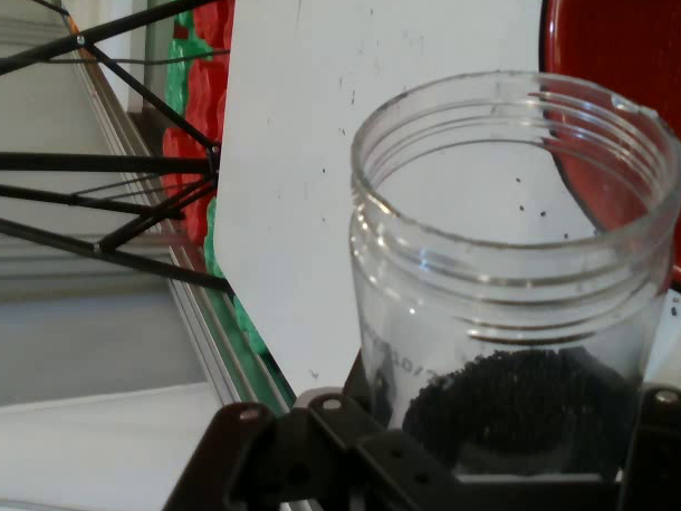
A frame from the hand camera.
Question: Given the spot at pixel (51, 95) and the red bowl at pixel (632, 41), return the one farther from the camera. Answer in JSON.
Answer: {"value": "spot at pixel (51, 95)"}

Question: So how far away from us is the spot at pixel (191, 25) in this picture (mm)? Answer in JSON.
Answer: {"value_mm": 1042}

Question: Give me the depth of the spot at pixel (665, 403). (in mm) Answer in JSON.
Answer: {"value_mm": 136}

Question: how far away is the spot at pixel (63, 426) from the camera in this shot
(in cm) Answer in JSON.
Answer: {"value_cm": 77.7}

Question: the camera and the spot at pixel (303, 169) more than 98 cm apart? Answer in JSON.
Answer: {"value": false}

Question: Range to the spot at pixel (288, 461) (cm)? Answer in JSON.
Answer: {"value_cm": 13.0}

